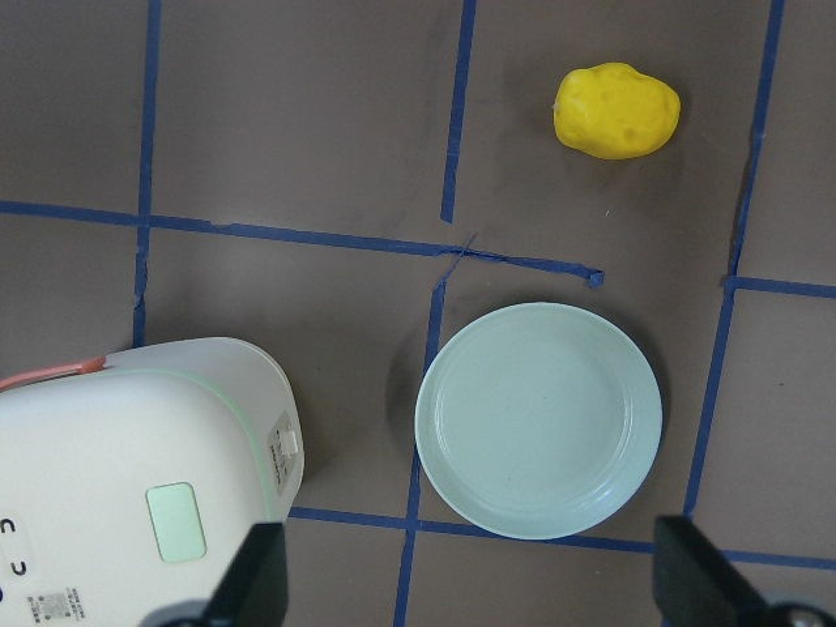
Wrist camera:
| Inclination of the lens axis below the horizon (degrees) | 81 |
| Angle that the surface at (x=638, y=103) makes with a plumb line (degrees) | 83 |
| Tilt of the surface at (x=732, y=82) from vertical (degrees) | 90 |
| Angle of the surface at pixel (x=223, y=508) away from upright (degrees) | 67 |
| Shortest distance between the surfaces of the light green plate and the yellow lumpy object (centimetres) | 11 |
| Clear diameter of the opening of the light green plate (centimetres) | 19 |
